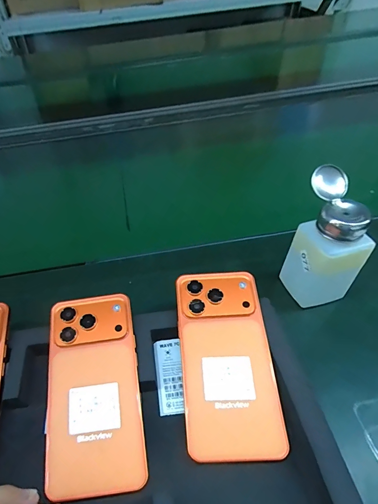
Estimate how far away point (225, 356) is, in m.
0.262
